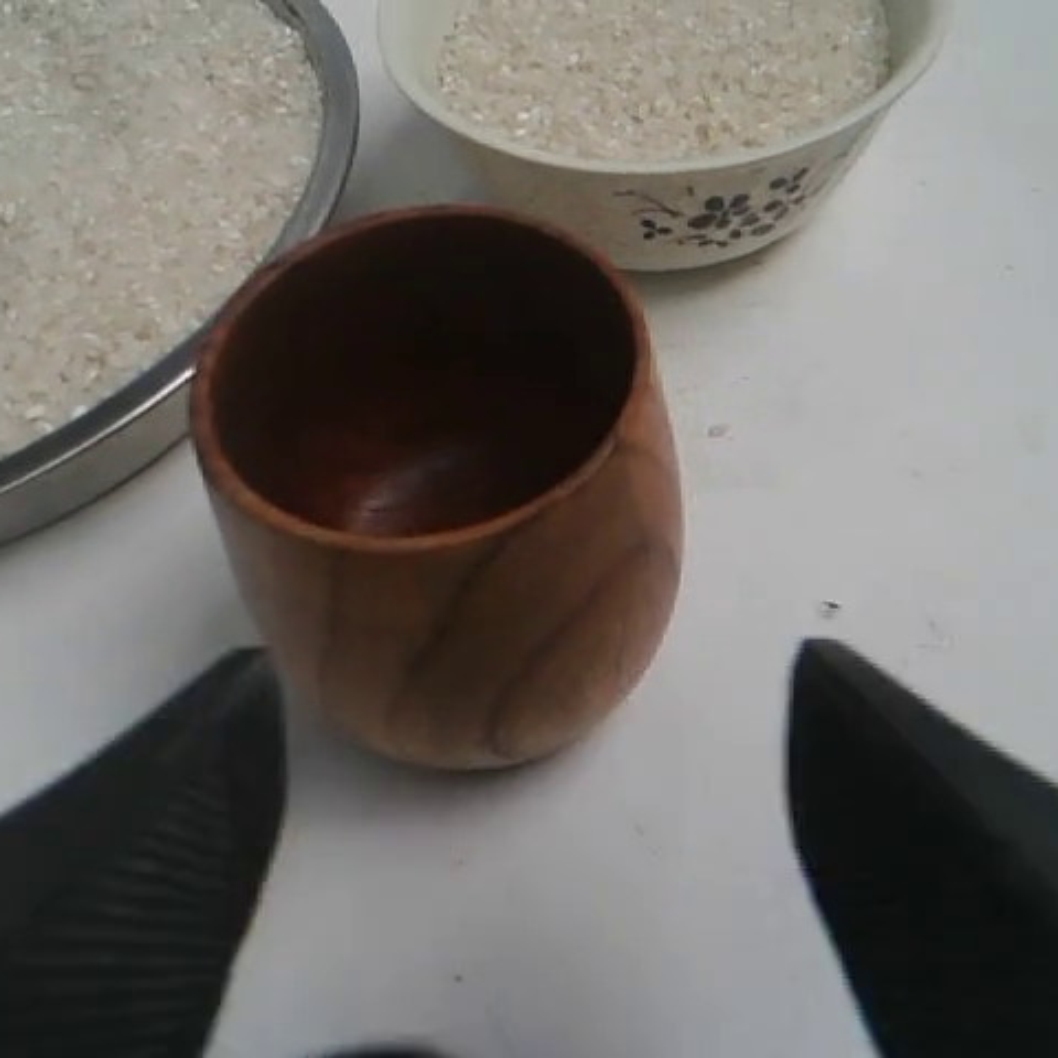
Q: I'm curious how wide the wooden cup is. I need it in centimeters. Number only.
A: 6.5
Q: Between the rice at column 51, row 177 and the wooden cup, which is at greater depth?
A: rice
